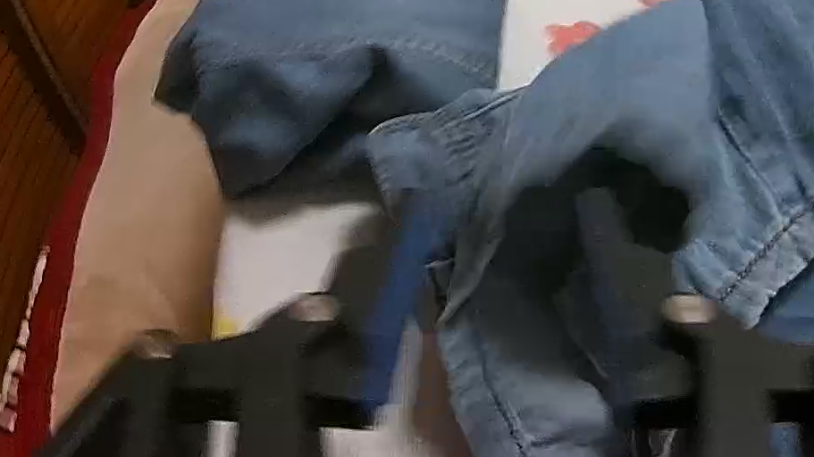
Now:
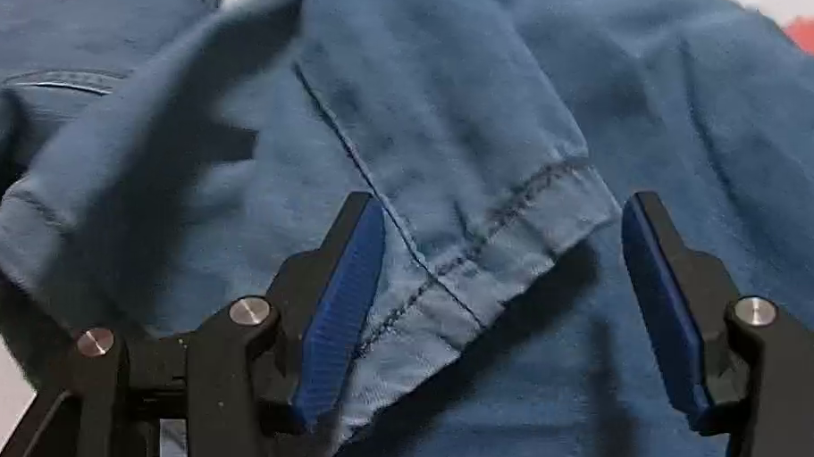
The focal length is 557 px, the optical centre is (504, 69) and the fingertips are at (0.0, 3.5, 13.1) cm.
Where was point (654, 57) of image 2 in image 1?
out of view
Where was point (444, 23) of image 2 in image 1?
[794, 60]
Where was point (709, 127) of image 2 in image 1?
out of view
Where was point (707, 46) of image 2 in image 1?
out of view
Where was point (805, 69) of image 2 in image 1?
out of view
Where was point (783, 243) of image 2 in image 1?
out of view
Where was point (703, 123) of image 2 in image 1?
out of view
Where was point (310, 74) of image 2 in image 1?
[709, 85]
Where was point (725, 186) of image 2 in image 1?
out of view
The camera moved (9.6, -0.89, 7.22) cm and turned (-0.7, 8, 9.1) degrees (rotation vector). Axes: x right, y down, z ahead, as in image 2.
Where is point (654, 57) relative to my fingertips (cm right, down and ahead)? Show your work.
Match in image 1: out of view, so can't triangulate
Depth ~ 17.4 cm
Right of the camera = (x - centre x) * depth / focal length = (654 - 504) * 17.4 / 557 = 4.7 cm
Down from the camera = (y - centre y) * depth / focal length = (57 - 69) * 17.4 / 557 = -0.4 cm
From the fingertips = (right, down, depth) - fingertips = (4.7, -0.4, 17.4) - (0.0, 3.5, 13.1) = (4.7, -3.9, 4.3) cm
Between the fingers? no
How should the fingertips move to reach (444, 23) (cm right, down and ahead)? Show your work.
Match in image 1: (794, 60)
Lens distortion: too large to triangulate
Depth ~ 14.1 cm
Right of the camera = (x - centre x) * depth / focal length = (444 - 504) * 14.1 / 557 = -1.5 cm
Down from the camera = (y - centre y) * depth / focal length = (23 - 69) * 14.1 / 557 = -1.2 cm
From the fingertips = (right, down, depth) - fingertips = (-1.5, -1.2, 14.1) - (0.0, 3.5, 13.1) = (-1.5, -4.7, 1.0) cm
Between the fingers? no
